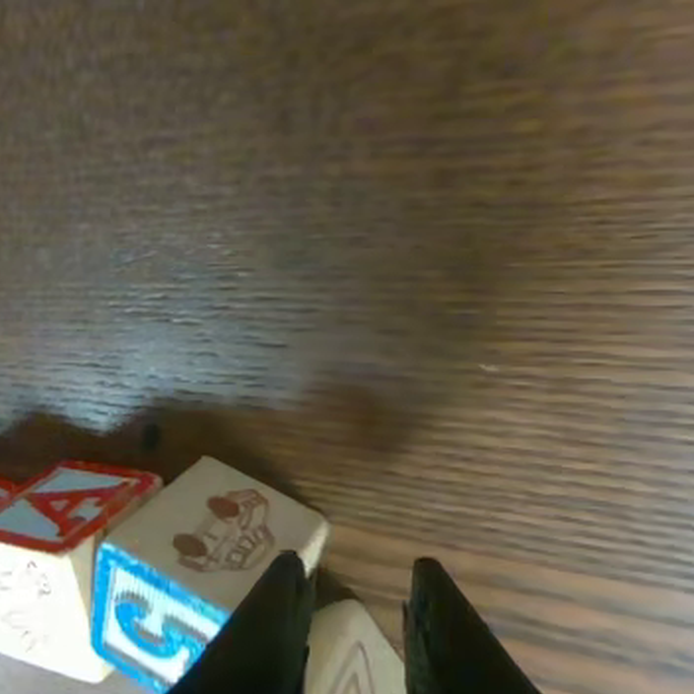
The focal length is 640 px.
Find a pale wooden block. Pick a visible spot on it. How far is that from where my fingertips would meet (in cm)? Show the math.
Where the fingertips would meet: at (352, 588), depth ≈ 9.5 cm
Pale wooden block: at (186, 558), depth ≈ 10.7 cm
Forward = object depth − fingertip depth = 10.7 − 9.5 = 1.2 cm
Right of the fingertips ≈ -2.8 cm
Down from the fingertips ≈ 0.0 cm
Total distance = √(forward² + right² + down²) = √(1.2² + (-2.8)² + 0.0²) = 3.0 cm
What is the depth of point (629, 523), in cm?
10.2
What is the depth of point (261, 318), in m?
0.115
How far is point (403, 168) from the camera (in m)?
0.096
